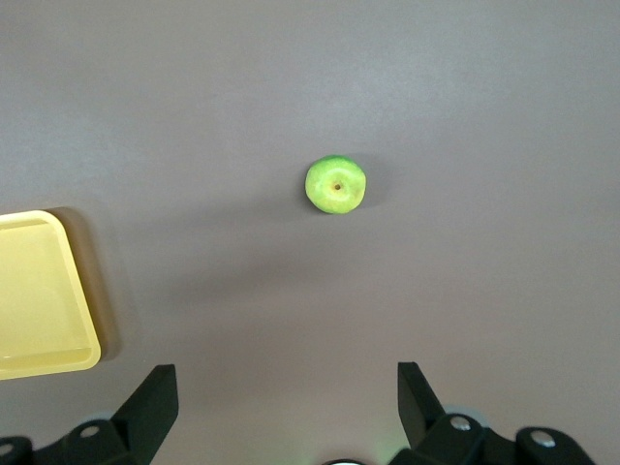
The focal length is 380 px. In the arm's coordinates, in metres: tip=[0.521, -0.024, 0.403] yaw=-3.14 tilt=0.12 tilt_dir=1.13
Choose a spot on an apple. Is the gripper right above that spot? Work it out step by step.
Apple: pixel (334, 178)
Where the gripper would land: (316, 212)
Gap right in the image ~ 0.026 m
Gap up in the image ~ 0.055 m
Image right, in the arm's axes = (cos(yaw), sin(yaw)) = (cos(-3.14), sin(-3.14)) = (-1.000, -0.002)
Image up, in the arm's axes = (-sin(yaw), cos(yaw)) = (0.002, -1.000)
Move = gap right * image right + gap up * image up = 0.026 * (-1.000, -0.002) + 0.055 * (0.002, -1.000) = (-0.026, -0.055) m
New position = tip + move = (0.521, -0.024) + (-0.026, -0.055) = (0.495, -0.079) m
Length of the move = sqrt((-0.026)**2 + (-0.055)**2) = 0.061 m
Lined up (within 0.02 m)? 0.061 >= 0.02, so no
